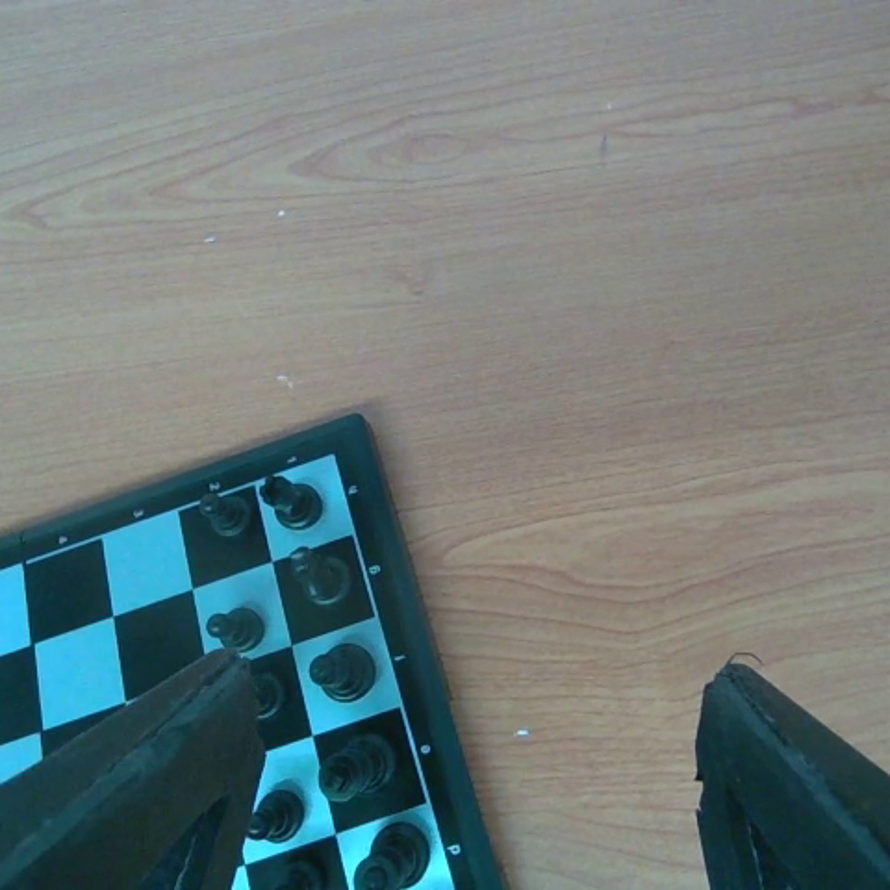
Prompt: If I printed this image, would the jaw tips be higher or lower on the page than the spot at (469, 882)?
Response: higher

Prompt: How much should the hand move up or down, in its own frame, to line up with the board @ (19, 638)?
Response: down by 11.1 cm

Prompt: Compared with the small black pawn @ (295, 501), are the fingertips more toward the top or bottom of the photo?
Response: bottom

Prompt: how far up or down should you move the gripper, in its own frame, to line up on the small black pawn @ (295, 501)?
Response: down by 6.0 cm

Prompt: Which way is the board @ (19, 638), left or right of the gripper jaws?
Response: left

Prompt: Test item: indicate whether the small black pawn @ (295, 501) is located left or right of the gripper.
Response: left

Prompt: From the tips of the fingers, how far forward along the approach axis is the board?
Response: 13.7 cm

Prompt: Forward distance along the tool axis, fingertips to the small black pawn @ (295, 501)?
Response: 15.4 cm

